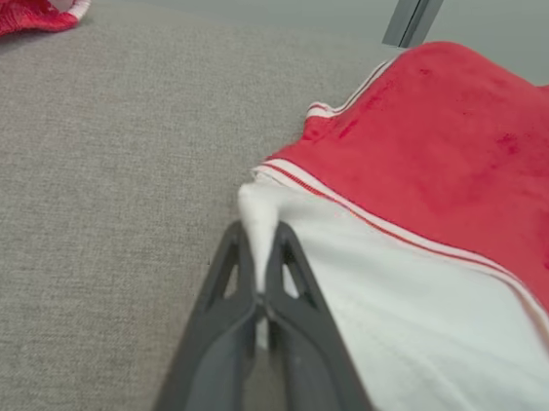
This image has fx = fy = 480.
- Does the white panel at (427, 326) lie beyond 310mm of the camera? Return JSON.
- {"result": false}
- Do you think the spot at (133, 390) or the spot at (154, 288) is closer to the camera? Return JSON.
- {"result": "spot at (133, 390)"}
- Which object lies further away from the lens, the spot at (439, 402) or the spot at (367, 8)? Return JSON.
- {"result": "spot at (367, 8)"}
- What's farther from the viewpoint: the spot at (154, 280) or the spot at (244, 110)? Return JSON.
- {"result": "spot at (244, 110)"}
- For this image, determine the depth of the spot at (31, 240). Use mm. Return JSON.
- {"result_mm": 184}
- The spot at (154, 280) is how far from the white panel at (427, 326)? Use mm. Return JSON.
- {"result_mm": 103}
